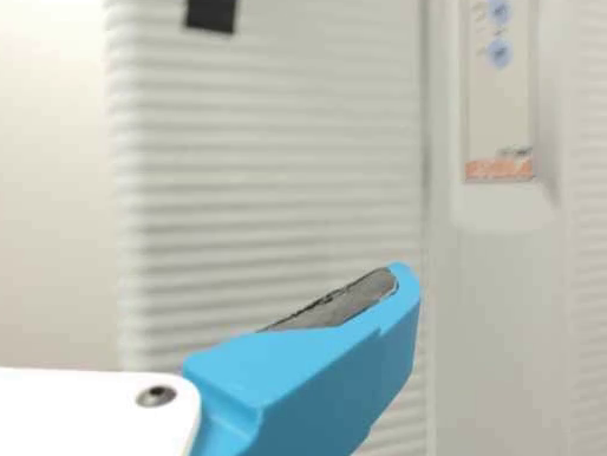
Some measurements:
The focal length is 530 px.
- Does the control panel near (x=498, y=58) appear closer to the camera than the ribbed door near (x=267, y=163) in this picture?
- no
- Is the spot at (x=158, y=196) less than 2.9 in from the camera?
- no
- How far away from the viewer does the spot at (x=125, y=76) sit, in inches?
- I'd estimate 6.7 in.
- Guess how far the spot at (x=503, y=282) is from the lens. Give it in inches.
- Its depth is about 8.7 in.
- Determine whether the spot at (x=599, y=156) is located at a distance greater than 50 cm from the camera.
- no
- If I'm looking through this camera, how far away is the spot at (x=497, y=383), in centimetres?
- I'd estimate 22.5 cm.
